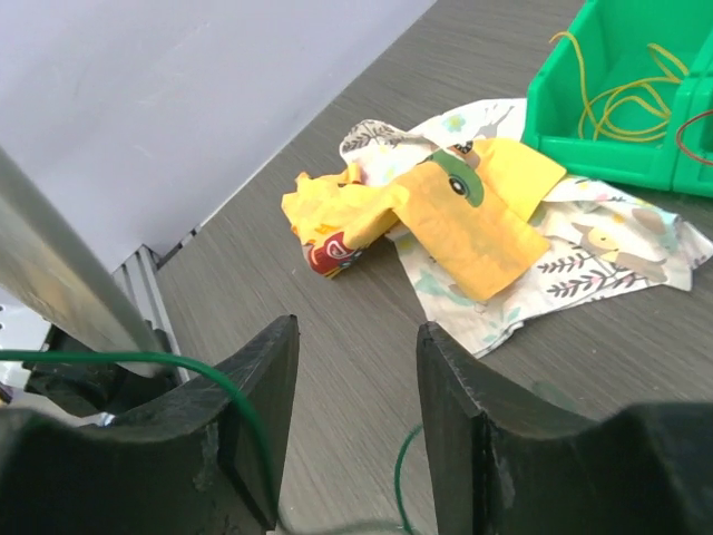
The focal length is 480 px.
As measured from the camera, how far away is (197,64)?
2.234ft

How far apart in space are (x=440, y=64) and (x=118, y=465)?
654 mm

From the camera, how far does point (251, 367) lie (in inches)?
4.02

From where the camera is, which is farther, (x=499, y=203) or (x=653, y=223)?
(x=499, y=203)

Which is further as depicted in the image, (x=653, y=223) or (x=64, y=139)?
(x=64, y=139)

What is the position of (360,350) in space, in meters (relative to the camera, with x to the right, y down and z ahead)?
(0.004, 0.077, 0.443)

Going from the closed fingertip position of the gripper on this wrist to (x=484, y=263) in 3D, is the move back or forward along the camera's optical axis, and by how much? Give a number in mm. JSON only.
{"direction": "forward", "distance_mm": 213}

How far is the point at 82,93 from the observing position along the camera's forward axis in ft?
2.080

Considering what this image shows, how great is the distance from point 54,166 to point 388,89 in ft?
1.534

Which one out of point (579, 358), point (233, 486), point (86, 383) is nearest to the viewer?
point (233, 486)

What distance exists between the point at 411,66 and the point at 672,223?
1.454 ft

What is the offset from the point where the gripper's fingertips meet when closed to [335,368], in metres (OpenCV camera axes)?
(-0.019, 0.074, 0.298)

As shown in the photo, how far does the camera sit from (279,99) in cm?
76.1

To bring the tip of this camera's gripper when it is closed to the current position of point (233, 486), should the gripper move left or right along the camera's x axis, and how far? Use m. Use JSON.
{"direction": "left", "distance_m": 0.019}

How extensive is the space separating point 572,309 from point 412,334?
133mm

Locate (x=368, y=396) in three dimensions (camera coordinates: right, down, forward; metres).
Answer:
(0.010, 0.111, 0.413)

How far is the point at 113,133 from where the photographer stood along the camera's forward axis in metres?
0.675

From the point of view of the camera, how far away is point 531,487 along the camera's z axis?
53 millimetres

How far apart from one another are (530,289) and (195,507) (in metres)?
0.349

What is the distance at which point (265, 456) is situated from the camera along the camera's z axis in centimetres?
10.1

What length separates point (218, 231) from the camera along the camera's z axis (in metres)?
0.683

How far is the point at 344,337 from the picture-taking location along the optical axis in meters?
0.462

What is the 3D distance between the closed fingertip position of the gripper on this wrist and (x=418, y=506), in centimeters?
25.0

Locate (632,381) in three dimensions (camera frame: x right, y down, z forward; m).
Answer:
(0.183, 0.076, 0.313)

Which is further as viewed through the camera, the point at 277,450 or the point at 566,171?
the point at 566,171

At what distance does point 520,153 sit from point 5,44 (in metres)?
0.602

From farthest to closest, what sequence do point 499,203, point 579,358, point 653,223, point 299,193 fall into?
point 299,193
point 499,203
point 579,358
point 653,223
